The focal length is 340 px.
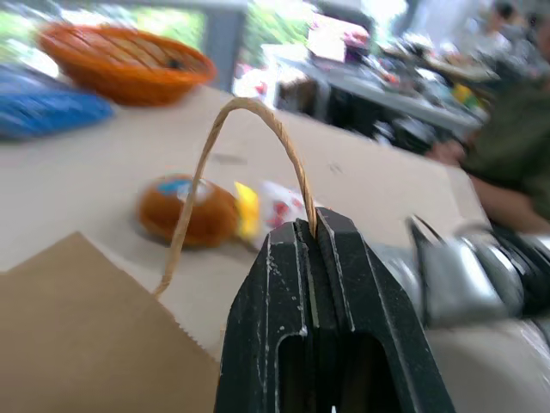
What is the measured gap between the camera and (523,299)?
21.0 centimetres

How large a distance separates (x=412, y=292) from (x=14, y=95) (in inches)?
17.09

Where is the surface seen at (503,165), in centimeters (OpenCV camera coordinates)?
(56.3, -10.7, 83.1)

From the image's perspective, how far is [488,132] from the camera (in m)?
0.92

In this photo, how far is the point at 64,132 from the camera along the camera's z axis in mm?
431

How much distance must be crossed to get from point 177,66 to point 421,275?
595 mm

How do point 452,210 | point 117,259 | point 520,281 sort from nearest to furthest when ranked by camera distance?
point 520,281
point 117,259
point 452,210

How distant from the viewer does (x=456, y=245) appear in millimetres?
226

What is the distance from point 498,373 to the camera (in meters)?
0.27

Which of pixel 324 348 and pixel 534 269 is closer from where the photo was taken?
pixel 324 348

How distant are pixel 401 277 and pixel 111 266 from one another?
0.717 ft

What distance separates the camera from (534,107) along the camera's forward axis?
819mm

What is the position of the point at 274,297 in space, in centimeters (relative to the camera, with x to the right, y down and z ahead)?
(0.0, 1.6, 6.2)

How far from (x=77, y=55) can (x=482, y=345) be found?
581mm

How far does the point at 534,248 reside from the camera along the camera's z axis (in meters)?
0.23

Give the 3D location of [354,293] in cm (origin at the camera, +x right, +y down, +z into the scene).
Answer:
(1.4, 1.5, 6.1)

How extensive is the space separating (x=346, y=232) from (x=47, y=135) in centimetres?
46.1

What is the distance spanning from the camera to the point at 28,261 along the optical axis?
0.836 ft

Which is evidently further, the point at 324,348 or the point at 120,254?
the point at 120,254

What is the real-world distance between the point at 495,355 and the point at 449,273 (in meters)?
0.13

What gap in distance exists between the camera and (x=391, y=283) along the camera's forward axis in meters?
0.07

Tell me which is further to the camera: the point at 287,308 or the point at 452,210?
the point at 452,210

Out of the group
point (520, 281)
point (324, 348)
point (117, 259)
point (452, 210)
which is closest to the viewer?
point (324, 348)
